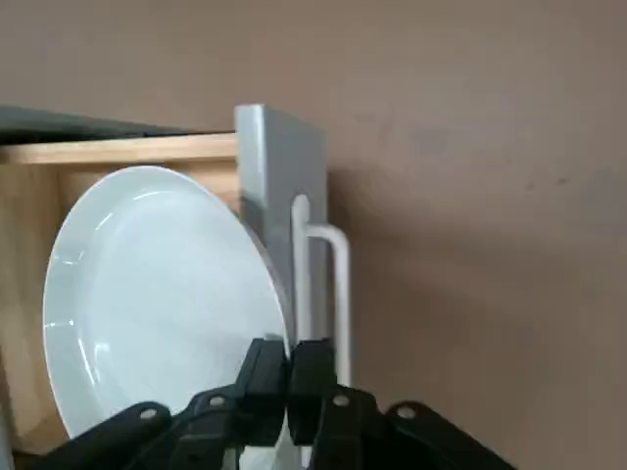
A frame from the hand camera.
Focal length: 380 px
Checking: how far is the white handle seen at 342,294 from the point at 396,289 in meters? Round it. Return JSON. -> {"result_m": 0.27}
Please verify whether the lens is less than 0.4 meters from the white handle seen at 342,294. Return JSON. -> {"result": true}
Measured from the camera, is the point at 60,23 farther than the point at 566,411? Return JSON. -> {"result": true}
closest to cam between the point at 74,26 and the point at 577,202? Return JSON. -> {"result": "point at 577,202"}
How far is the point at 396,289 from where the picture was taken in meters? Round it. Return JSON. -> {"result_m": 0.51}
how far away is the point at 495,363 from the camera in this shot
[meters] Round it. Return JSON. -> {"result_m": 0.49}
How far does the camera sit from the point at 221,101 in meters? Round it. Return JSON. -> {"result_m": 0.52}
